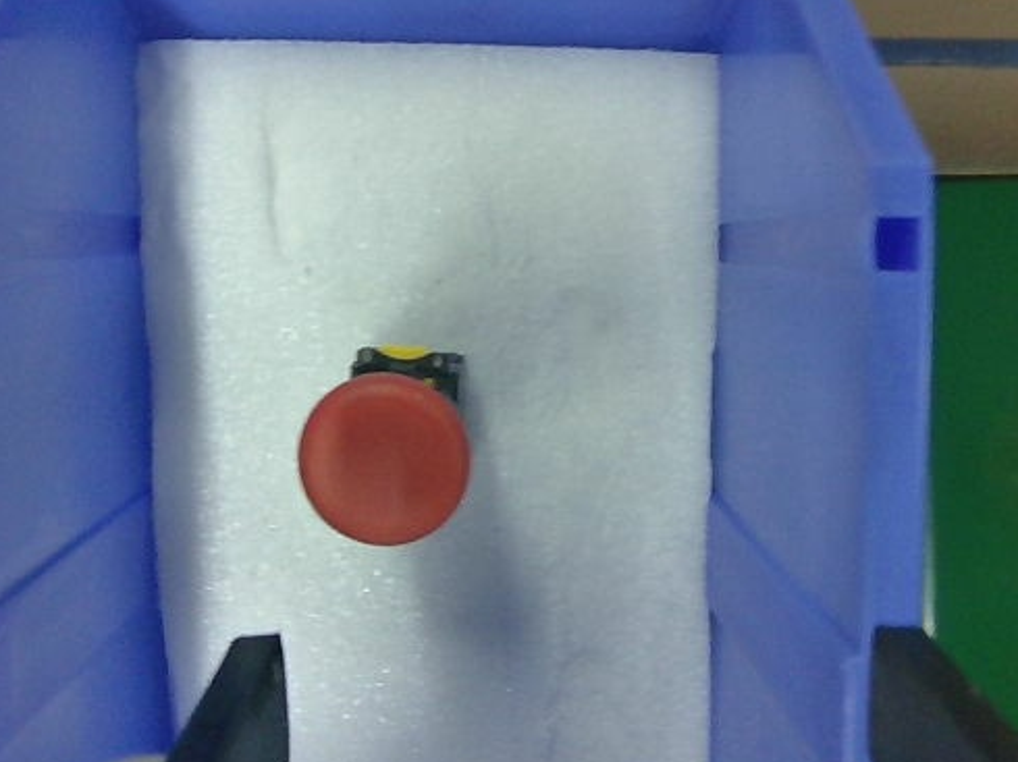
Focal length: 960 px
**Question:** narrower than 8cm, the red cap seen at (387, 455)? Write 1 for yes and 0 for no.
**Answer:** 1

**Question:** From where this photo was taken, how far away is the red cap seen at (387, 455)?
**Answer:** Around 207mm.

